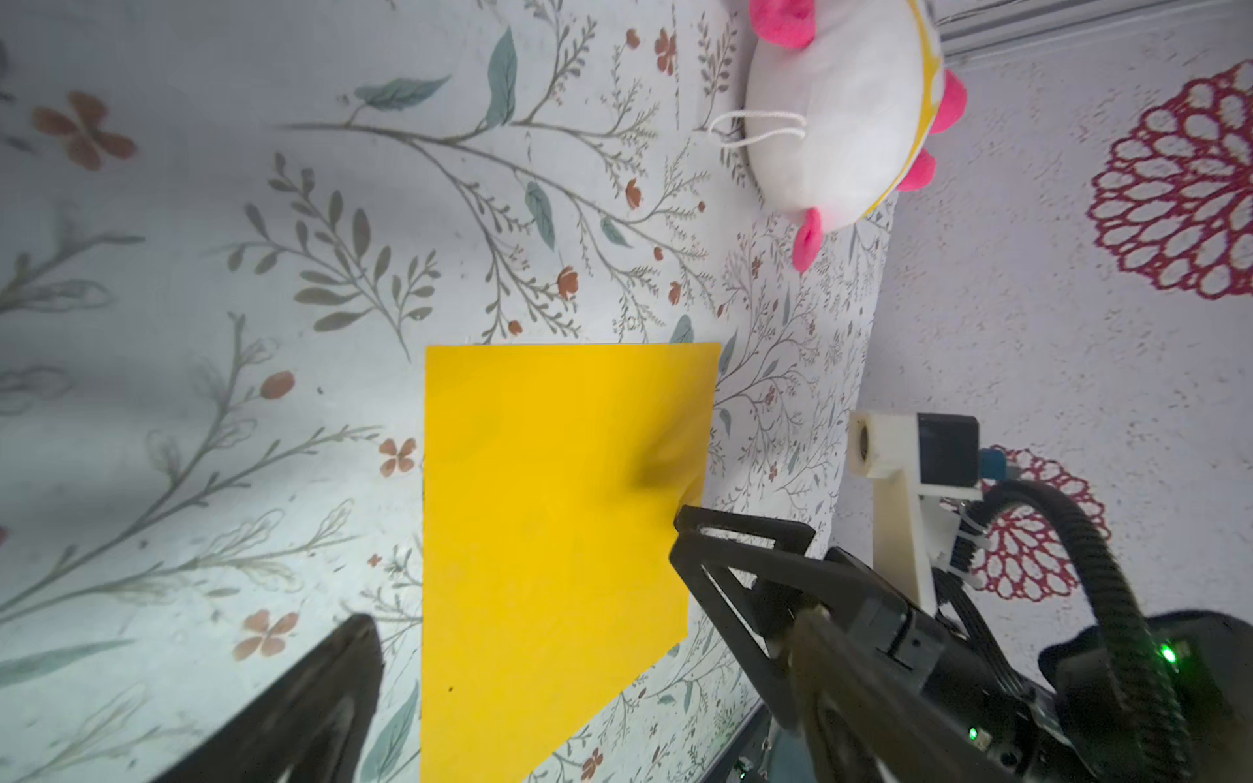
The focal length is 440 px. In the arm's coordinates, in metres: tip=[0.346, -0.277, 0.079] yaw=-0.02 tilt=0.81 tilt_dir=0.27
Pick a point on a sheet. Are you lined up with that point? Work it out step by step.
Sheet: pixel (542, 507)
Where the gripper would land, going straight down: (419, 506)
Gap right in the picture: about 0.052 m
Gap up in the picture: about -0.022 m
Picture right, in the arm's axes = (cos(yaw), sin(yaw)) = (cos(-0.02), sin(-0.02)) = (1.000, -0.020)
Picture up, in the arm's axes = (-sin(yaw), cos(yaw)) = (0.020, 1.000)
Move = gap right * picture right + gap up * picture up = 0.052 * (1.000, -0.020) + (-0.022) * (0.020, 1.000) = (0.052, -0.023) m
Target = tip + move = (0.346, -0.277) + (0.052, -0.023) = (0.398, -0.300) m
Length of the move = sqrt(0.052^2 + (-0.023)^2) = 0.057 m
Lined up (within 0.02 m)? 0.057 >= 0.02, so no
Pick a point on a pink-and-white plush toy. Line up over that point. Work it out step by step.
Pink-and-white plush toy: pixel (840, 115)
Where the gripper would land, going straight down: (419, 506)
Gap right in the picture: about 0.180 m
Gap up in the picture: about 0.134 m
Picture right, in the arm's axes = (cos(yaw), sin(yaw)) = (cos(-0.02), sin(-0.02)) = (1.000, -0.020)
Picture up, in the arm's axes = (-sin(yaw), cos(yaw)) = (0.020, 1.000)
Move = gap right * picture right + gap up * picture up = 0.180 * (1.000, -0.020) + 0.134 * (0.020, 1.000) = (0.183, 0.130) m
Target = tip + move = (0.346, -0.277) + (0.183, 0.130) = (0.529, -0.147) m
Length of the move = sqrt(0.183^2 + 0.130^2) = 0.224 m
Lined up before moving (within 0.02 m)? 0.224 >= 0.02, so no
